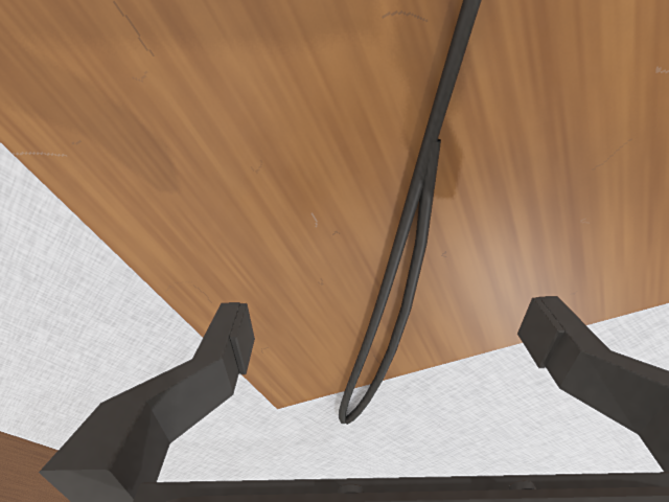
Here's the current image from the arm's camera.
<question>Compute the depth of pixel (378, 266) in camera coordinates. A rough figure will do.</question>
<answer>I'd say 16 cm.</answer>
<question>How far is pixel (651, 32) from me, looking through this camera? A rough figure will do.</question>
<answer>11 cm, roughly.</answer>
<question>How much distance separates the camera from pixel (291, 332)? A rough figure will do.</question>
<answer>Roughly 19 cm.</answer>
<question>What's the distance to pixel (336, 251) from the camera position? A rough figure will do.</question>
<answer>Around 16 cm.</answer>
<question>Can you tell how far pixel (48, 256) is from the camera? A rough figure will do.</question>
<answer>16 cm.</answer>
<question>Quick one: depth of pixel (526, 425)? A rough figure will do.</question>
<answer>Somewhere near 24 cm.</answer>
